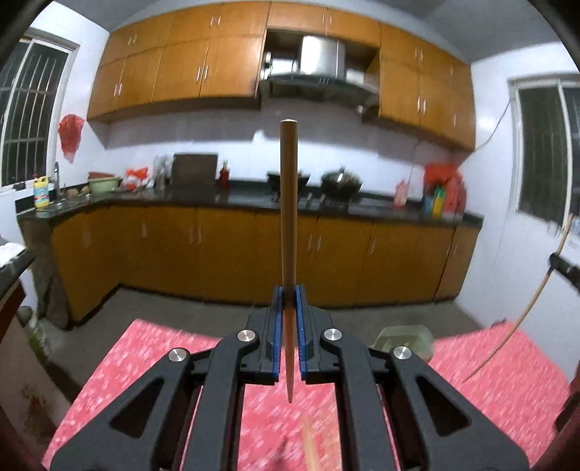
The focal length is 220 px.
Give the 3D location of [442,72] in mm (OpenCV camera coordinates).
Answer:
(1385, -1472, 1238)

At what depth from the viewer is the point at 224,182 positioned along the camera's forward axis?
5.737ft

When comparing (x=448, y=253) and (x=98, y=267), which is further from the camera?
(x=448, y=253)

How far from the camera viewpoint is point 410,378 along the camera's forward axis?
0.054 metres

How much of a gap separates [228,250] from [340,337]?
54.12 inches

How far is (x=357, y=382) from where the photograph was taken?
2.16 inches

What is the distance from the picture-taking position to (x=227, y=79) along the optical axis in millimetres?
1238

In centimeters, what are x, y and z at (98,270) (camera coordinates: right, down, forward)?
(-137.0, 25.6, 115.8)

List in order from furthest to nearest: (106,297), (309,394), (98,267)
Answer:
(106,297), (98,267), (309,394)

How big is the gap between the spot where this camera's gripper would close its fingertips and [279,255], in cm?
129.4

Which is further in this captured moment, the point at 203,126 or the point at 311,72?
the point at 203,126

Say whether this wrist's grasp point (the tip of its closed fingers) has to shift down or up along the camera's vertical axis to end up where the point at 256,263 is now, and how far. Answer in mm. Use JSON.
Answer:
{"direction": "down", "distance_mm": 150}

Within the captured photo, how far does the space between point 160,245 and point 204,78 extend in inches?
48.09

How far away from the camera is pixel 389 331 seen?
0.306 meters

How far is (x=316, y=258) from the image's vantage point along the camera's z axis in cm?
144.4

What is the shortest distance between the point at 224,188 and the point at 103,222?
1.019 meters

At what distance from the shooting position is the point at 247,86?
1268mm

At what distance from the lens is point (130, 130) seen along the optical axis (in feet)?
5.218

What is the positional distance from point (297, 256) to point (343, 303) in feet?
1.730

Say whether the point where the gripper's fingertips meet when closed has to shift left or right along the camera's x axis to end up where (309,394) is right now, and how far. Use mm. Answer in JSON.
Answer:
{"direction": "right", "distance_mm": 36}

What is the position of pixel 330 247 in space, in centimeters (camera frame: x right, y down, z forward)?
(26.2, 7.7, 142.6)

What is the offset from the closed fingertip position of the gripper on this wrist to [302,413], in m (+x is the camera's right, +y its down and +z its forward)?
(0.022, 0.262, 0.153)

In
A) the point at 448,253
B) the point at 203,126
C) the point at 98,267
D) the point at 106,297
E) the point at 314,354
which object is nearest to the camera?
the point at 314,354

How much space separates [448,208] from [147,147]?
9.185 ft

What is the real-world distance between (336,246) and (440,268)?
3.239 feet

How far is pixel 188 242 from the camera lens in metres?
1.356

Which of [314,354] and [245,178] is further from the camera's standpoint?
[245,178]
